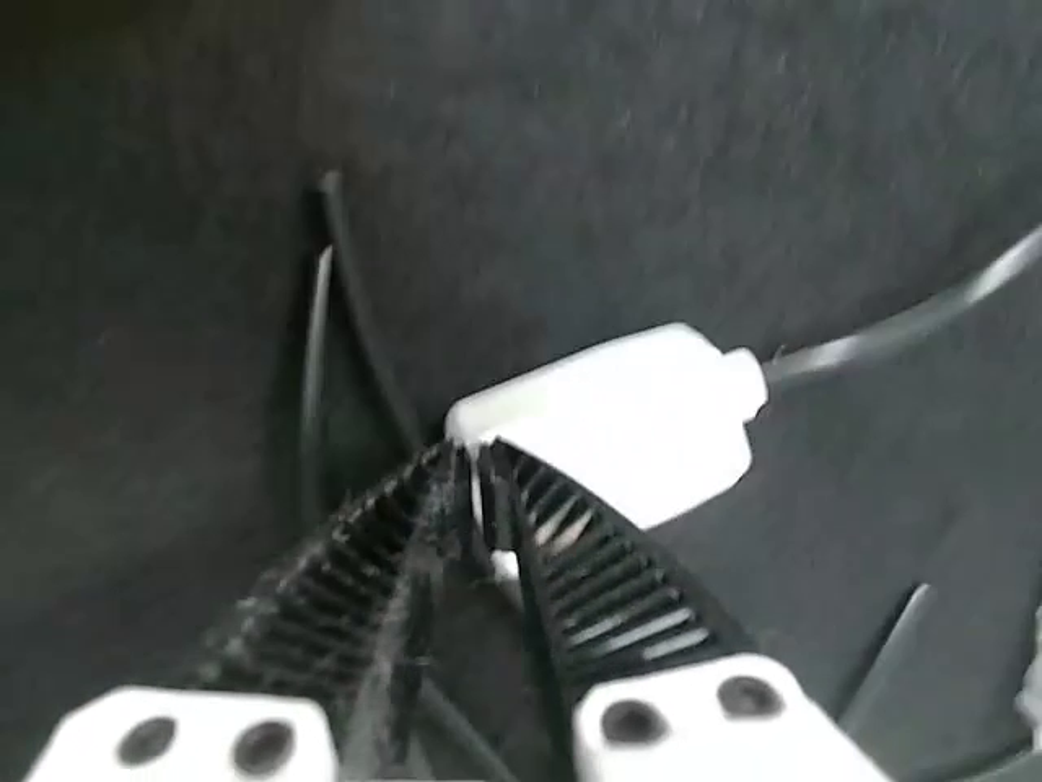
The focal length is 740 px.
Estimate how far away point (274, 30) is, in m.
0.111
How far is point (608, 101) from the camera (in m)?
0.133
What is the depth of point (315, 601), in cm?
9.4
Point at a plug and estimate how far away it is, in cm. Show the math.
Pixel: (627, 417)
Edges: (583, 351), (653, 525)
Size in the image = √((653 − 583)² + (525 − 351)²) = 188 px
True size ≈ 3.8 cm
Depth = focal length × true size ÷ size in the image = 740 × 3.8 ÷ 188 = 15.0 cm
